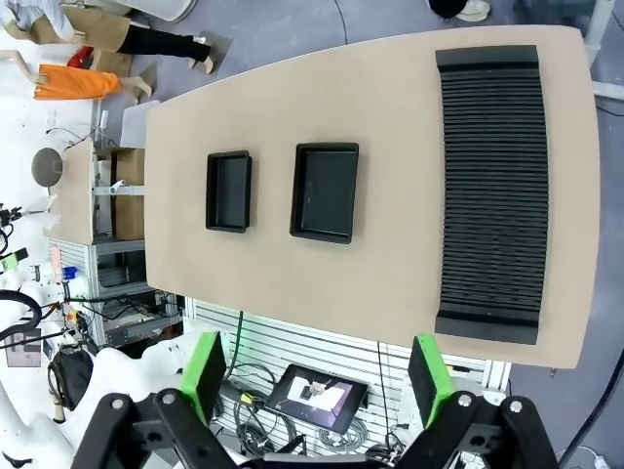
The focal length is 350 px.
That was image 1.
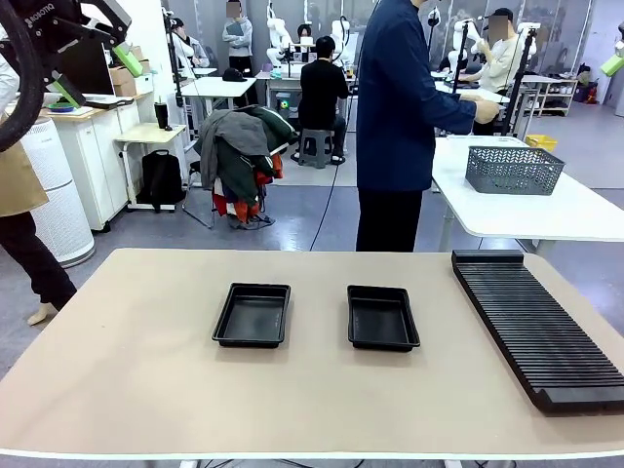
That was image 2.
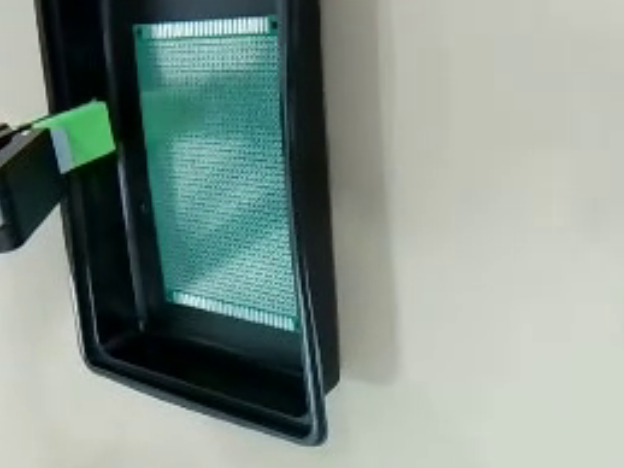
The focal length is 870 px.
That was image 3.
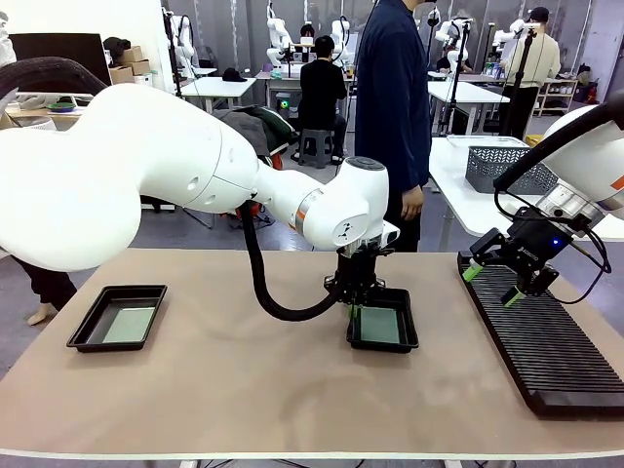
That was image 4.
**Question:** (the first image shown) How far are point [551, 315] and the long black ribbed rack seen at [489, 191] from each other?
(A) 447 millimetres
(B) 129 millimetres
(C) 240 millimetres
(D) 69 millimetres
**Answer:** C

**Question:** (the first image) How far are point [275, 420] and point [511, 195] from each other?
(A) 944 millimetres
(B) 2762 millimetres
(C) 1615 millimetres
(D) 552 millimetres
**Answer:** A

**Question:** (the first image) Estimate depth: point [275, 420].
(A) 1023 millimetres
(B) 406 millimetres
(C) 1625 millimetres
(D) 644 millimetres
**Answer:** A

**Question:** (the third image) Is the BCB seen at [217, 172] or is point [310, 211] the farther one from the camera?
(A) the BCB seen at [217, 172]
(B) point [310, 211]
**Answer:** A

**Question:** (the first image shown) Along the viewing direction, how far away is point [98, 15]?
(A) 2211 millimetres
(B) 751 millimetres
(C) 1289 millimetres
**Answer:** C

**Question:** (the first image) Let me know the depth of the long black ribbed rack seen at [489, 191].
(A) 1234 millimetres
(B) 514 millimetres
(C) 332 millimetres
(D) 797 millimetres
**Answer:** B

